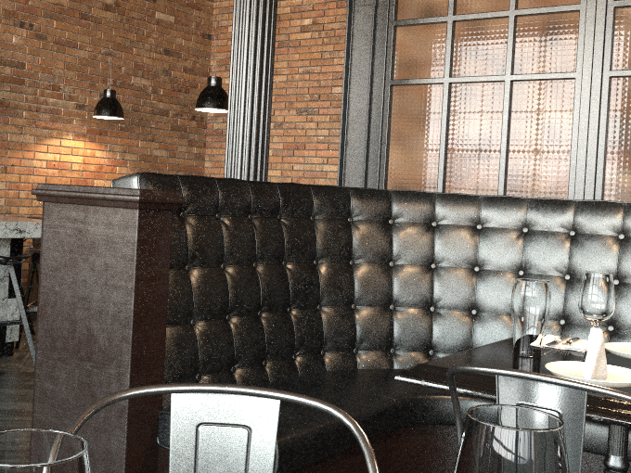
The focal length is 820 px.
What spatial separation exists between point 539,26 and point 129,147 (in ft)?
17.8

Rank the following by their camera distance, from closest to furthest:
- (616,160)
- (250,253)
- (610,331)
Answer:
(250,253), (610,331), (616,160)

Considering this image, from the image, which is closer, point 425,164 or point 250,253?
point 250,253

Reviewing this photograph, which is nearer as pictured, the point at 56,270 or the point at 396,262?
the point at 56,270

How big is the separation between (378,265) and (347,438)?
98cm

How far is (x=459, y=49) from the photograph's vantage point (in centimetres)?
400

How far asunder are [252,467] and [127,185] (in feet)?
4.73

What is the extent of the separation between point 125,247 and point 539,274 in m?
1.71

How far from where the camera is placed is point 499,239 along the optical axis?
3353 millimetres

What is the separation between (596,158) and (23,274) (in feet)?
17.9

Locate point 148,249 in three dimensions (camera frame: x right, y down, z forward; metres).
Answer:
(-0.48, 0.04, 2.36)

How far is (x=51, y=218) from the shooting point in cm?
253

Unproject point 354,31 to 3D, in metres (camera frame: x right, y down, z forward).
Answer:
(0.21, -1.08, 4.32)

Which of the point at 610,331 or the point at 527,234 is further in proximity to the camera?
the point at 527,234

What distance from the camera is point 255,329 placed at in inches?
113

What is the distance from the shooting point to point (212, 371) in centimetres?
267

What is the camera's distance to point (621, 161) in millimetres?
3595

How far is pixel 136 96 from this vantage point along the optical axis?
8383mm

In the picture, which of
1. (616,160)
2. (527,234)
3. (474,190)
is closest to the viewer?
(527,234)

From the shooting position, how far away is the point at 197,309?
2.65 metres

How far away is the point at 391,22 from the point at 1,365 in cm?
313

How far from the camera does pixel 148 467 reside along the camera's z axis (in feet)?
7.98

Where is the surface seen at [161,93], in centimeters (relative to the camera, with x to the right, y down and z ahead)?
(-164, -153, 867)
